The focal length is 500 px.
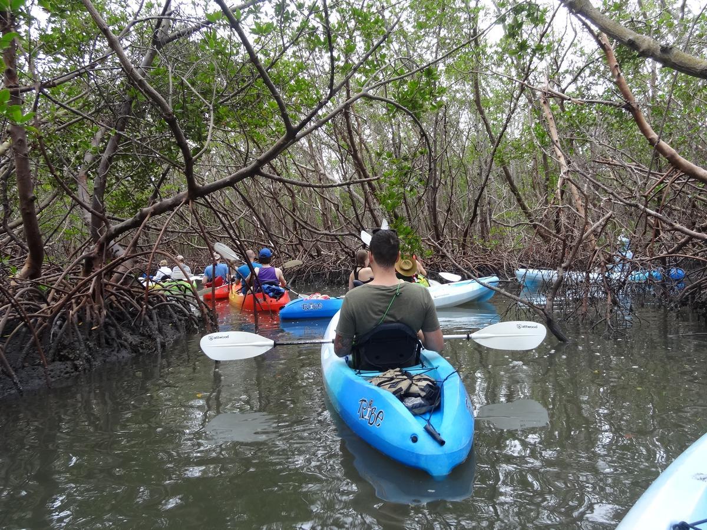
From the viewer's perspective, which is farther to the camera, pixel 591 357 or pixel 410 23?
pixel 410 23

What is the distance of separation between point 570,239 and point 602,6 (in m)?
3.72

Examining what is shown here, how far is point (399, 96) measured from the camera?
5059 millimetres

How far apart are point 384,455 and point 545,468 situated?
0.90m

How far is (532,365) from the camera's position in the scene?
16.2 ft

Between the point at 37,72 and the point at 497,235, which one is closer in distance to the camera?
the point at 37,72

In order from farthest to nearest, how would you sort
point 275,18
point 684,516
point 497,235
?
point 497,235
point 275,18
point 684,516

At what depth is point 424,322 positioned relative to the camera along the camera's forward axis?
3225 millimetres

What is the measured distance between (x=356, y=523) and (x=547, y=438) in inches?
59.5

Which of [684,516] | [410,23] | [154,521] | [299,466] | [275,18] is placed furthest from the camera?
[410,23]

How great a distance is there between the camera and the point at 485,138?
15195 mm

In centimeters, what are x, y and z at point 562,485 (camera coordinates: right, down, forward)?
(108, 114, 260)

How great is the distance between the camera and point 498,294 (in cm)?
1050

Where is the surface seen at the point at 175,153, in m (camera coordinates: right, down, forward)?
(-2.16, -1.35, 6.12)

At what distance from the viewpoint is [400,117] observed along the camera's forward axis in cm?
1433

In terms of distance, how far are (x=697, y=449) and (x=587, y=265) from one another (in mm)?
4679

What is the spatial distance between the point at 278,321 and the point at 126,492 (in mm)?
5955

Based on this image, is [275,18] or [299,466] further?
[275,18]

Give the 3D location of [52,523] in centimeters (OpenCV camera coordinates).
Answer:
(-148, 127, 247)

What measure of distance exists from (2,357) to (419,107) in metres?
4.38

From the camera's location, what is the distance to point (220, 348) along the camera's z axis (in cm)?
430

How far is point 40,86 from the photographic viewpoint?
168 inches

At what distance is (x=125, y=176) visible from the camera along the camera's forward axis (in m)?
6.52
